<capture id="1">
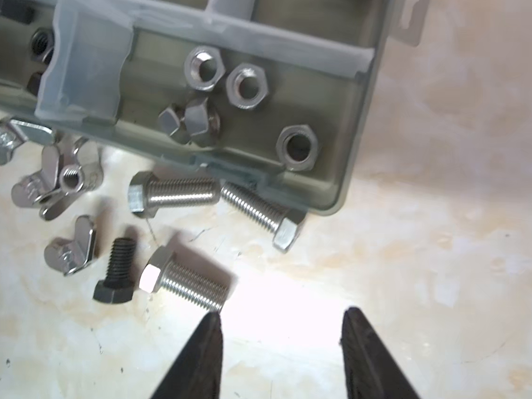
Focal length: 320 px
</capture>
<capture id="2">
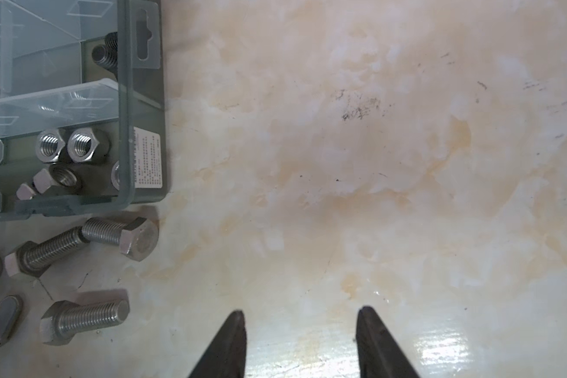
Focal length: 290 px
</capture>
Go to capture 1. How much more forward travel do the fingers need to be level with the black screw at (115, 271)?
~3.2 inches
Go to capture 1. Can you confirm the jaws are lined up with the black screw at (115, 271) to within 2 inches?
no
